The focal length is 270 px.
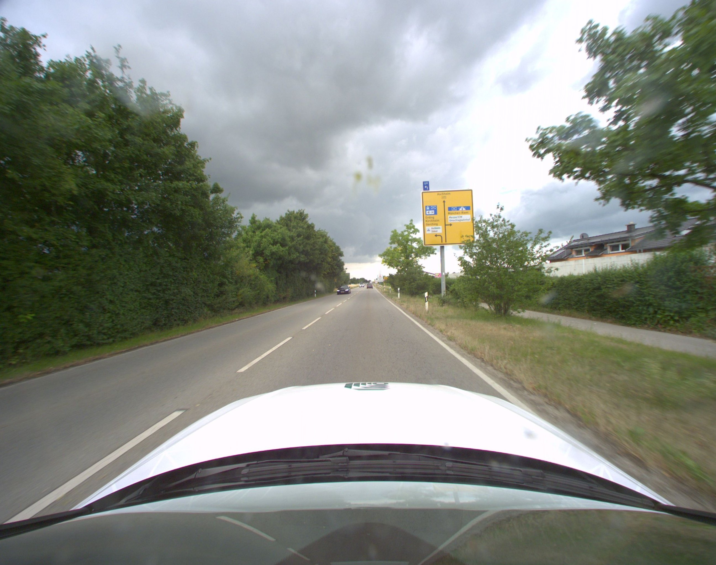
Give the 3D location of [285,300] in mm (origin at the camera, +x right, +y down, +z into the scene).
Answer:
(-7544, 1872, 25972)

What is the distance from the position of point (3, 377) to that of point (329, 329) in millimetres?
7103

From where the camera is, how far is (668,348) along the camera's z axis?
5.32m

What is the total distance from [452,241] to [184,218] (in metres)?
14.6

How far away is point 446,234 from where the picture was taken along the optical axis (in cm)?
1753

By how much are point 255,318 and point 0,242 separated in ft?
29.6

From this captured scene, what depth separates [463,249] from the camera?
918 centimetres

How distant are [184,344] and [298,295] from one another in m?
22.4

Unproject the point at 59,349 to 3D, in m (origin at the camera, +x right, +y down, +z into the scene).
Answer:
(-7.60, 1.70, 6.72)

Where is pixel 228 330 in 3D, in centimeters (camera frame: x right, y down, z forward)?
(-529, 190, 1050)

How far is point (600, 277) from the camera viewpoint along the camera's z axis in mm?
10499

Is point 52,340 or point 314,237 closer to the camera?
point 52,340

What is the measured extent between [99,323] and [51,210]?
11.4ft

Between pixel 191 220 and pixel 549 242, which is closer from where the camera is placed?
pixel 549 242

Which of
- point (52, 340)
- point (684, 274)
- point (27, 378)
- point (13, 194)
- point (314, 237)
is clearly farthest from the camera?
point (314, 237)

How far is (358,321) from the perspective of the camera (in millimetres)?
10571

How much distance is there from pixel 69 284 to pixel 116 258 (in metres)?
1.49

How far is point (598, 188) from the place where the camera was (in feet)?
13.7

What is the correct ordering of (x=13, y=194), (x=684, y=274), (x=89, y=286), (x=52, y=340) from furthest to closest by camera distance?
(x=684, y=274) → (x=89, y=286) → (x=52, y=340) → (x=13, y=194)

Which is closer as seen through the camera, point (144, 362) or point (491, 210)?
point (144, 362)

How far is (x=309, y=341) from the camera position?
23.4ft

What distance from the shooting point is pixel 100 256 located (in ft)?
25.6

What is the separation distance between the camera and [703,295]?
8003mm
